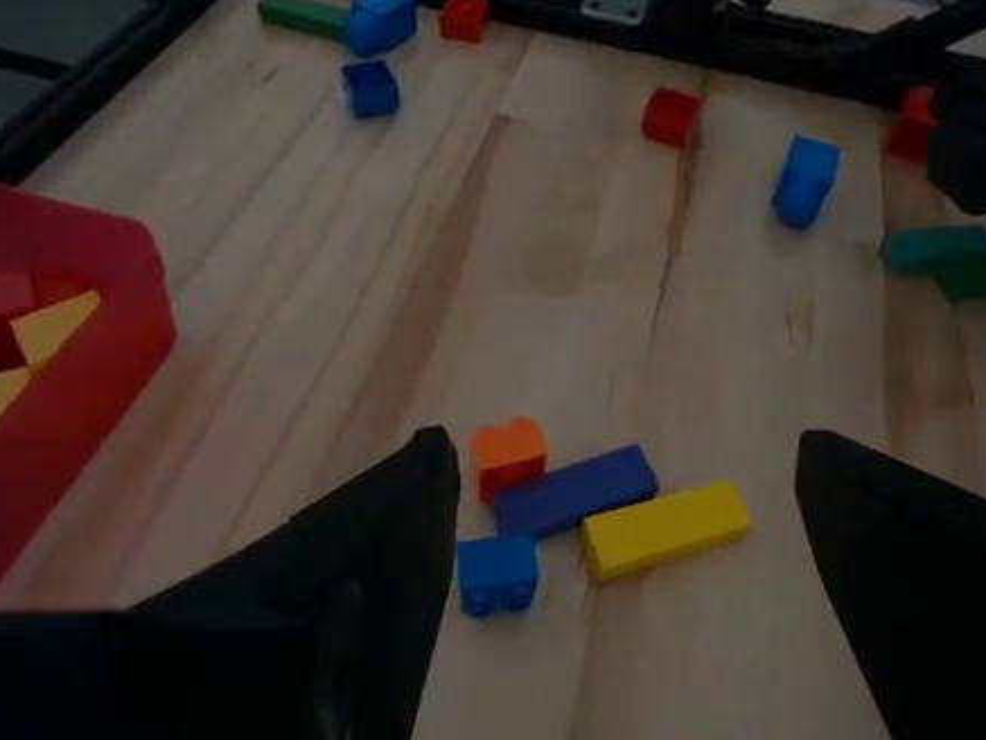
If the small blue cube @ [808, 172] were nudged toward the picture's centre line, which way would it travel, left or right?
Left.
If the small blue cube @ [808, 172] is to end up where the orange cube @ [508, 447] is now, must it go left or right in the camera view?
Left.
